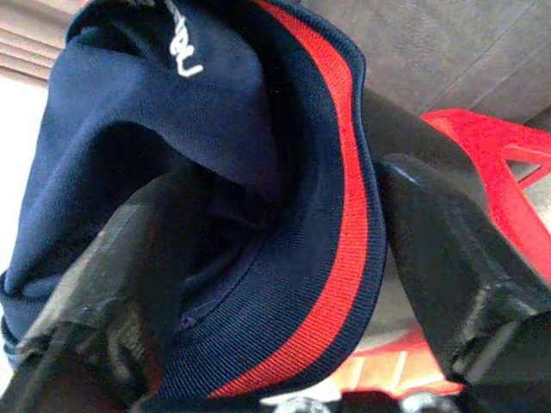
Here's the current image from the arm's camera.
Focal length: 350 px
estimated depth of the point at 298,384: 8.7 cm
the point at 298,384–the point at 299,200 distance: 5.2 cm
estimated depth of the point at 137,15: 12.4 cm
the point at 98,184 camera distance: 10.0 cm
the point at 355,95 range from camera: 9.2 cm
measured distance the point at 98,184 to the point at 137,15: 6.6 cm
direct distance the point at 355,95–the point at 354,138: 1.1 cm
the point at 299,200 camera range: 11.0 cm
